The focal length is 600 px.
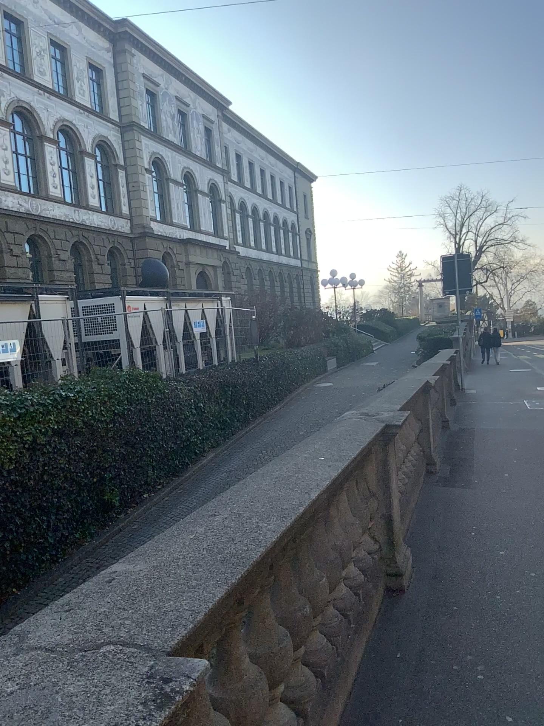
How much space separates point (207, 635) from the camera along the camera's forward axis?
1.21 m

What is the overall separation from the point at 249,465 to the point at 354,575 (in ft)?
3.22

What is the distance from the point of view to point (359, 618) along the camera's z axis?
304 cm

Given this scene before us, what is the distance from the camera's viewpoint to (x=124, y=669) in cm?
96

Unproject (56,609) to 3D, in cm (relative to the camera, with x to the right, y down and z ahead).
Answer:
(-41, 49, 117)

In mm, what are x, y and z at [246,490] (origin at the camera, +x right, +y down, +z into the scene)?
(-82, 458, 2037)

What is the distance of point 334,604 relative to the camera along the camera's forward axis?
274cm

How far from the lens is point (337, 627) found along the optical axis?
106 inches

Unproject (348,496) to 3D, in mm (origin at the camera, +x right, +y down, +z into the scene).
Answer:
(395, 717, 3059)

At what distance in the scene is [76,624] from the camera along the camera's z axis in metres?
1.09

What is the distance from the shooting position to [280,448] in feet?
9.69

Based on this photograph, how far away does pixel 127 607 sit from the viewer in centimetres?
117

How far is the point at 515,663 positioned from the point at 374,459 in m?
1.32

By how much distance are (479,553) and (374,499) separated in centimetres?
102

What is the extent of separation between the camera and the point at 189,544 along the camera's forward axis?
150cm
